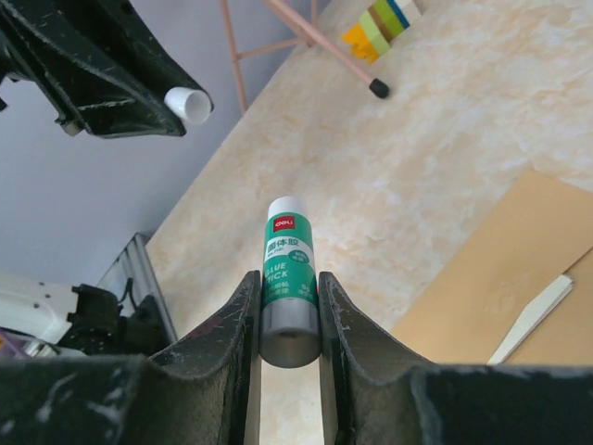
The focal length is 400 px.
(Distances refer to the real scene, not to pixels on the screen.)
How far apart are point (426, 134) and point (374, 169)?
0.074 m

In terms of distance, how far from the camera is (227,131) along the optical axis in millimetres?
862

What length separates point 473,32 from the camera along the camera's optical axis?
0.495 m

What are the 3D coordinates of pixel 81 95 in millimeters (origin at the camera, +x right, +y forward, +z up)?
(-140, 263, 82)

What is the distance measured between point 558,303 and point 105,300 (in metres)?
0.553

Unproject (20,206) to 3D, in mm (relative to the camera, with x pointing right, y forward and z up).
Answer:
(-509, 744, 30)

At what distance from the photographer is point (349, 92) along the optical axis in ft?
1.990

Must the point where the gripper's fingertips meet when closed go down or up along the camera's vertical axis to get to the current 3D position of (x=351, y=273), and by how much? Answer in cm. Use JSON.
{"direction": "down", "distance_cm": 3.7}

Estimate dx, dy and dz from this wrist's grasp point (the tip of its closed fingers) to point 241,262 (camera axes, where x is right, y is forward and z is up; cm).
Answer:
(-8.1, 44.7, -3.8)

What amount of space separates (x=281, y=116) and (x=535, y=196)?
1.488 ft

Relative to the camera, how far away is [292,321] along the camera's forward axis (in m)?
0.122

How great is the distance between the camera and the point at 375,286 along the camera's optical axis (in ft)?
1.404

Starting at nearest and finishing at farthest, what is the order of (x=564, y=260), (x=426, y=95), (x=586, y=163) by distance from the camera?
(x=564, y=260), (x=586, y=163), (x=426, y=95)

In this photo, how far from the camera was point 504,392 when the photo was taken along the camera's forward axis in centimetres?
3.2

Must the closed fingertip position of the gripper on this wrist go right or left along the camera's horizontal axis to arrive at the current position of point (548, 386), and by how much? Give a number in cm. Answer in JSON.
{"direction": "right", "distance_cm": 2.2}

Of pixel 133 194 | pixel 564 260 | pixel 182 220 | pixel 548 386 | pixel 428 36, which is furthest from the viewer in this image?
pixel 133 194

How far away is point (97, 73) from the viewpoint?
238 millimetres

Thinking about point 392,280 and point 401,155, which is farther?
point 401,155

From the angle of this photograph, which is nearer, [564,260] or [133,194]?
[564,260]

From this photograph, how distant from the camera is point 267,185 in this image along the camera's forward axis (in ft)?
2.099

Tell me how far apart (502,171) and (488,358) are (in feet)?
0.592

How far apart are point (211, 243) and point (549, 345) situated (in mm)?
504

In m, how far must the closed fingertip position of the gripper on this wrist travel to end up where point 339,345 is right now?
0.067

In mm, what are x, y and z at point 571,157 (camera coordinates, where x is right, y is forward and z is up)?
(247, 352, 59)

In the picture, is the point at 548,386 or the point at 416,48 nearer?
the point at 548,386

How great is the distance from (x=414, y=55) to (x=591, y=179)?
0.303 m

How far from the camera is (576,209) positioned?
12.99 inches
